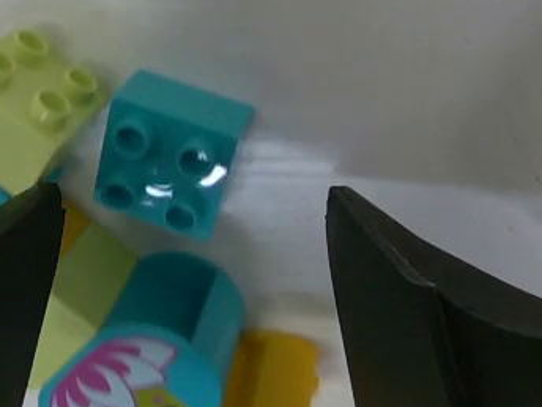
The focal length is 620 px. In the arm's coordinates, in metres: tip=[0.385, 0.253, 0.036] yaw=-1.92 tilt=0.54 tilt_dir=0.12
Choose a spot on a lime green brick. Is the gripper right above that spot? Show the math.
Lime green brick: at (7, 104)
Going straight down, the gripper lands at: (191, 199)
Offset right in the image ≈ -0.041 m
Offset up in the image ≈ 0.024 m
Image right, in the arm's axes = (cos(yaw), sin(yaw)) = (cos(-1.92), sin(-1.92)) = (-0.342, -0.940)
Image up, in the arm's axes = (-sin(yaw), cos(yaw)) = (0.940, -0.342)
Move = offset right × image right + offset up × image up = -0.041 × (-0.342, -0.940) + 0.024 × (0.940, -0.342) = (0.037, 0.030) m
New position = tip + move = (0.385, 0.253) + (0.037, 0.030) = (0.422, 0.283) m
Distance to move = √(0.037² + 0.030²) = 0.048 m
Lined up (within 0.02 m)? 0.048 ≥ 0.02, so no
